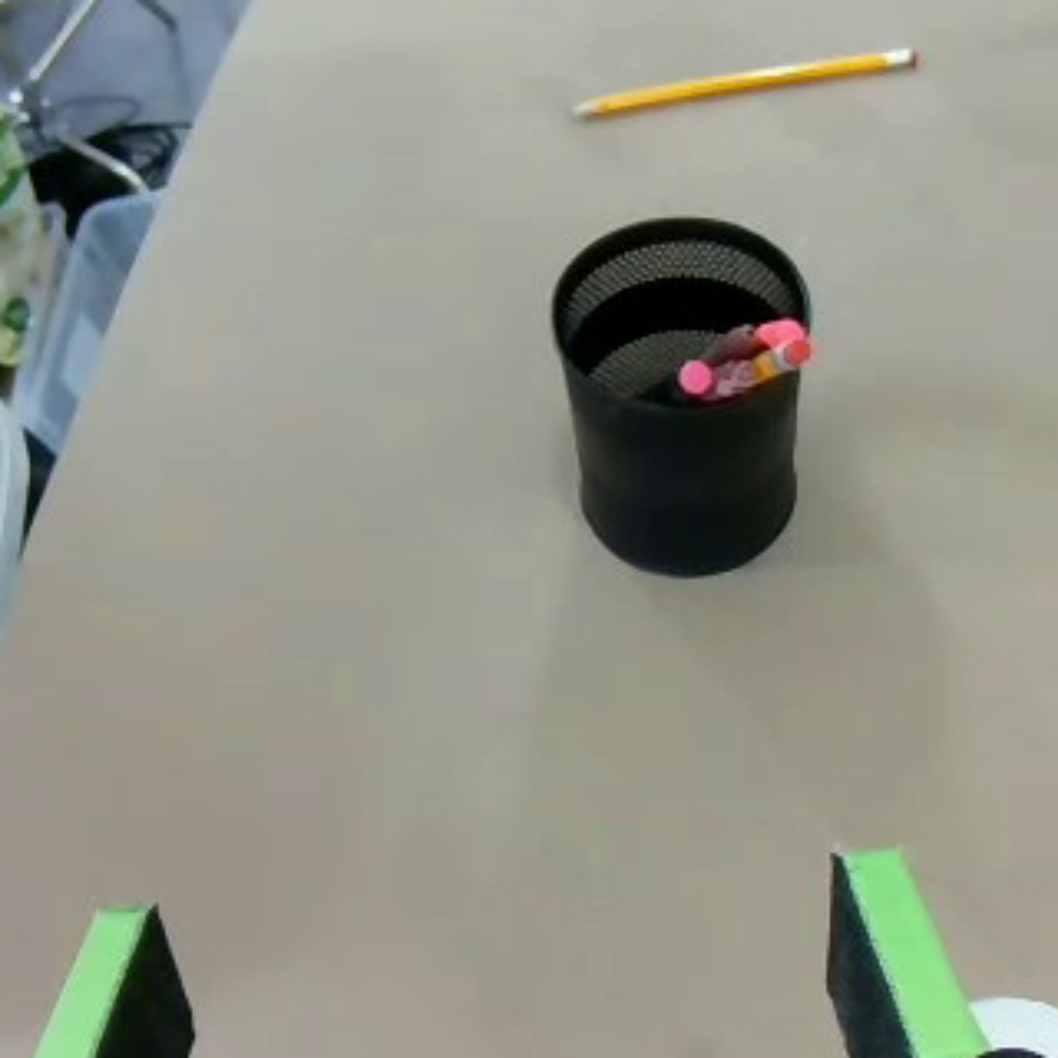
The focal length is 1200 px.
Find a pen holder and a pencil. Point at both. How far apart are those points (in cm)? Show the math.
Pen holder: pixel (689, 484), depth ~ 38.7 cm
Pencil: pixel (682, 90), depth ~ 56.6 cm
Gap in the image plane ~ 21.8 cm
Depth gap = 56.6 - 38.7 = 17.9 cm
Total distance = sqrt(gap in the image plane**2 + depth gap**2) = sqrt(21.8**2 + 17.9**2) = 28.2 cm
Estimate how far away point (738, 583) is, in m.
0.43
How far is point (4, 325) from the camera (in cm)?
175.6
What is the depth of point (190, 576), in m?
0.47
